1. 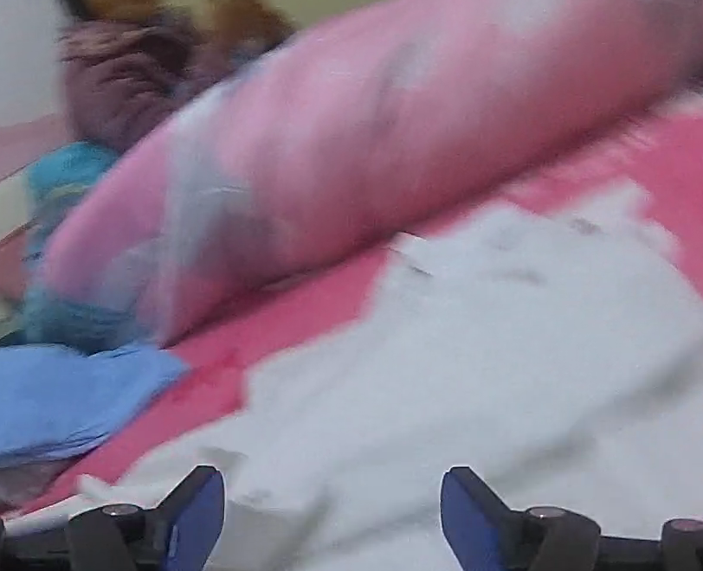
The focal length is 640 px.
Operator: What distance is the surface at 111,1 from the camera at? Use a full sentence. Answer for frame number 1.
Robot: The image puts the surface at 111,1 at a depth of 1.119 meters.
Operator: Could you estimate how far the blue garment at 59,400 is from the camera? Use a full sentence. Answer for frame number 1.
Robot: Seen from the camera, the blue garment at 59,400 lies at a depth of 0.745 meters.
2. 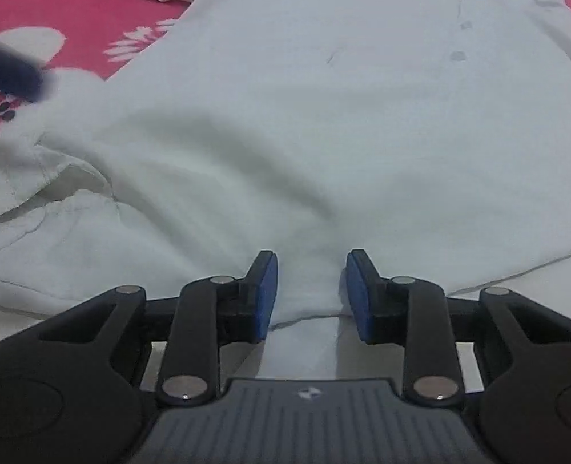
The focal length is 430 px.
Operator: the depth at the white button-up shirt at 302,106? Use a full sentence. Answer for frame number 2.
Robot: In camera coordinates, the white button-up shirt at 302,106 has a depth of 0.220 meters.
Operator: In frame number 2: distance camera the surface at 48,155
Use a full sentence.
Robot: The surface at 48,155 lies at roughly 0.183 meters from the camera.
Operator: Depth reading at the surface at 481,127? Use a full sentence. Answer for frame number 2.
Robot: By my estimate, the surface at 481,127 is 0.221 meters from the camera.
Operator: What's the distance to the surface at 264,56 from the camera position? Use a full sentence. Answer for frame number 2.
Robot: Relative to the camera, the surface at 264,56 sits at a depth of 0.260 meters.
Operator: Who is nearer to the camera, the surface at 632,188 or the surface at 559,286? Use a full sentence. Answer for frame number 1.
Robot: Between the surface at 632,188 and the surface at 559,286, the one that comes first in depth is the surface at 559,286.
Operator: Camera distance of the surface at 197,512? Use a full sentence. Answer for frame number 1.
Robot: Looking through the camera, the surface at 197,512 is about 0.107 meters away.
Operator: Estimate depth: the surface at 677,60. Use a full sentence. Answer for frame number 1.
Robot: The range from the camera to the surface at 677,60 is 0.670 meters.
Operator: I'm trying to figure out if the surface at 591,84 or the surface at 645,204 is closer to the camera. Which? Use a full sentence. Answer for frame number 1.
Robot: Out of the surface at 591,84 and the surface at 645,204, closest to the camera is the surface at 645,204.
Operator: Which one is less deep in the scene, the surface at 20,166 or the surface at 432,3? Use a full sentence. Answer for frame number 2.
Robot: Of the surface at 432,3 and the surface at 20,166, the one nearer the lens is the surface at 20,166.
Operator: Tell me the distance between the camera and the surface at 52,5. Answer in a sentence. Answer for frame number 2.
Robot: The camera's distance to the surface at 52,5 comes out to 0.315 meters.
